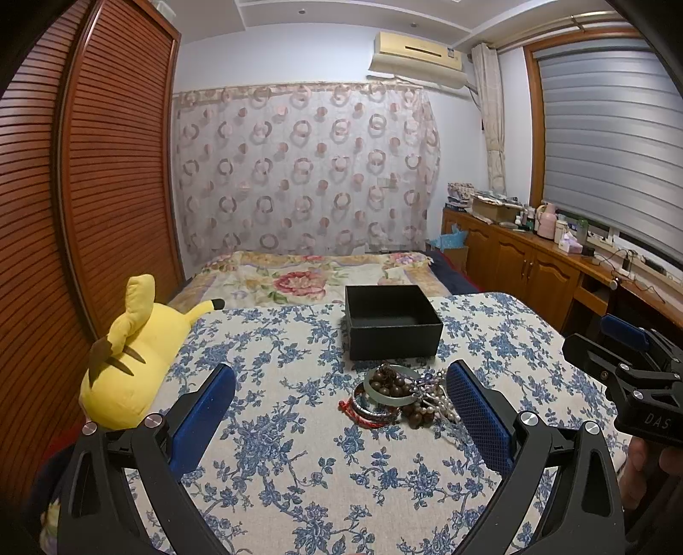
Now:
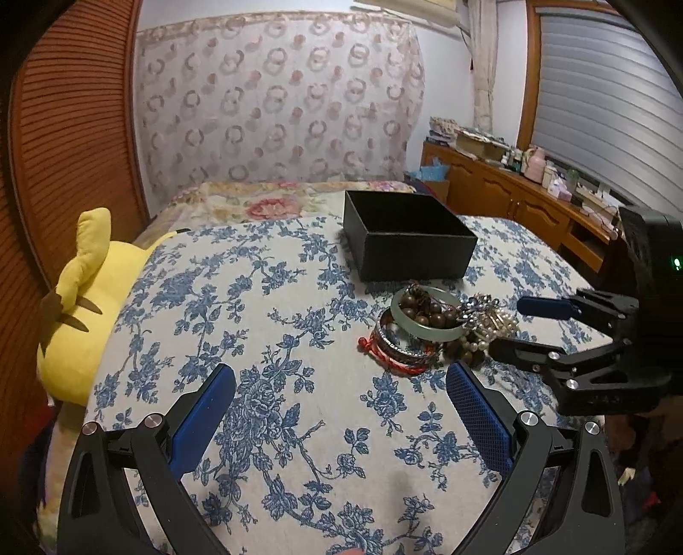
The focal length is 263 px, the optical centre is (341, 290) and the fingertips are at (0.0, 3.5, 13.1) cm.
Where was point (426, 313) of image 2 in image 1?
[389, 385]
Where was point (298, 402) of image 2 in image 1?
[292, 438]
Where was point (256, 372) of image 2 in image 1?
[268, 418]
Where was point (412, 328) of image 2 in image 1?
[376, 396]
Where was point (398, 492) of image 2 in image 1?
[347, 500]
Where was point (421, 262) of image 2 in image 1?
[398, 346]
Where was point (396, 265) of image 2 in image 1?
[377, 348]
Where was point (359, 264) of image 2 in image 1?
[349, 348]
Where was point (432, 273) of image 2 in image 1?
[407, 353]
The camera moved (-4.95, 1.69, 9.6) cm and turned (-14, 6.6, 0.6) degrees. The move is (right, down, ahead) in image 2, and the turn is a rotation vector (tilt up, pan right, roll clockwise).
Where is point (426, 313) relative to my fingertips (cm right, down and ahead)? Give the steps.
Same point in image 1: (389, 385)
Lens distortion: small
Without the rotation = (389, 385) rotated by (14, -6.6, -0.6) degrees = (357, 316)
Parallax in x = 357 − 426 = -69 px
Pixels from centre = 357 − 341 = 16 px
Depth = (focal length × move right − pixels from centre × move ahead) ÷ parallax = (263 × (-4.95) − 16 × 9.6) ÷ (-69) = (-1301.85 − 153.6) ÷ (-69) = -1455.45 ÷ (-69) = 21.1 cm
Right of the camera ≈ 7.0 cm
Down from the camera ≈ 1.9 cm
Offset = (right, down, depth) − fingertips = (7.0, 1.9, 21.1) − (0.0, 3.5, 13.1) = (7.0, -1.6, 8.0) cm
If I closed now, would that point be between the fingertips? no
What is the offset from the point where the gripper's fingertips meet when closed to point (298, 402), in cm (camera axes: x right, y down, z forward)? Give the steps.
Same point in image 1: (292, 438)
Lens distortion: too large to triangulate
Depth ≈ 16.6 cm
Right of the camera ≈ -2.9 cm
Down from the camera ≈ 7.6 cm
Offset = (right, down, depth) − fingertips = (-2.9, 7.6, 16.6) − (0.0, 3.5, 13.1) = (-2.9, 4.1, 3.5) cm
If I closed now, would that point be between the fingertips? no
